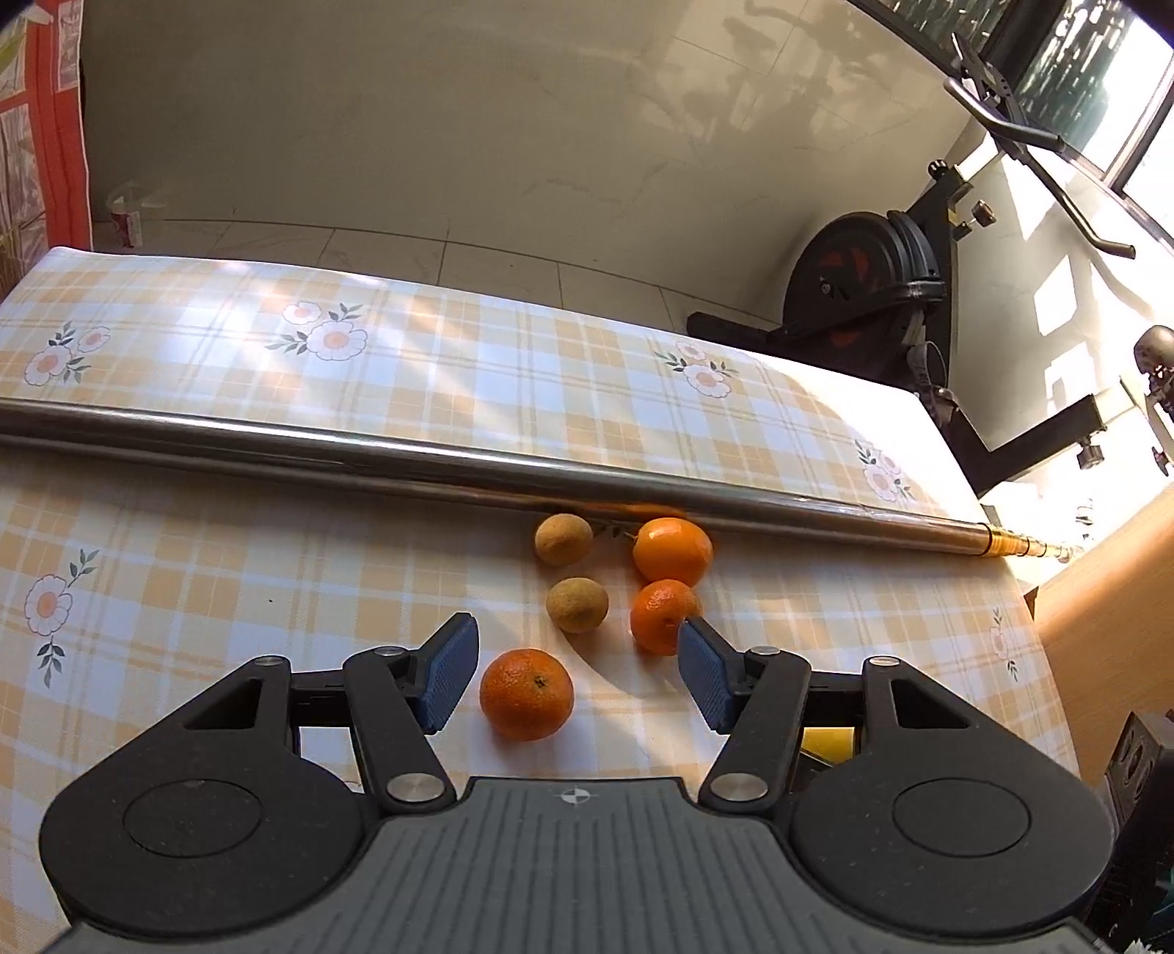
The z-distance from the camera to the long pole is 0.21 metres.
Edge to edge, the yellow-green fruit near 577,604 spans 0.03 metres.
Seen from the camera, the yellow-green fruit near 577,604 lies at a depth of 0.24 metres.
